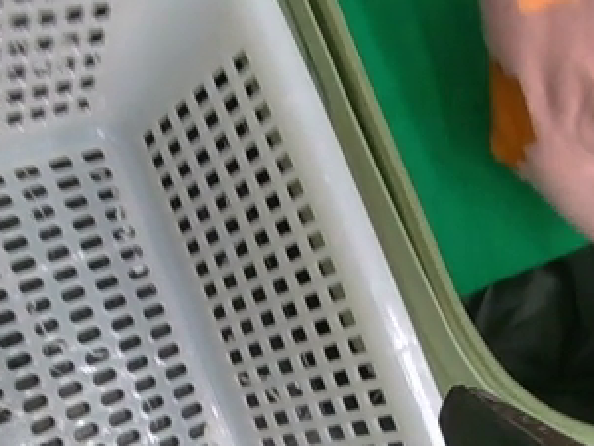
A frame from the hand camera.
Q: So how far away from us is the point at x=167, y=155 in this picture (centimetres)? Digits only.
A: 33.9
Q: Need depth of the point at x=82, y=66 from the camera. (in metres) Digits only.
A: 0.297
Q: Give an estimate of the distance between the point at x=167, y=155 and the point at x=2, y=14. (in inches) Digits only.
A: 4.0
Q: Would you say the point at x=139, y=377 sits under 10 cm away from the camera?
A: no
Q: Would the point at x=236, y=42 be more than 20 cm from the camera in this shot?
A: yes
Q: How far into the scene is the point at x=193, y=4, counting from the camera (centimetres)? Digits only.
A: 28.8
